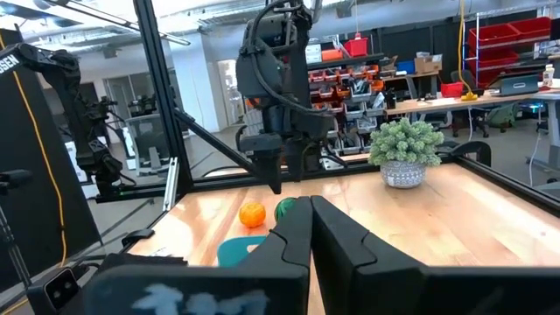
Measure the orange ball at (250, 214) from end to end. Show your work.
Actual span ≈ 5.0 cm
Opposite edges: (239, 214), (265, 214)
Span in pixels = 265 − 239 = 26 px
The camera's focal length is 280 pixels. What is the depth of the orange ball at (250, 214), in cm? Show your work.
Depth = focal length × actual span / span in pixels = 280 × 5.0 / 26 = 53.8 cm
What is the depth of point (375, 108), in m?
2.128
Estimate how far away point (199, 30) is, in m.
4.658
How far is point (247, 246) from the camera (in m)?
0.385
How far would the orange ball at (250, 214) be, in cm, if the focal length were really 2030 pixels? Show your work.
Depth = focal length × actual span / span in pixels = 2030 × 5.0 / 26 = 390.4 cm
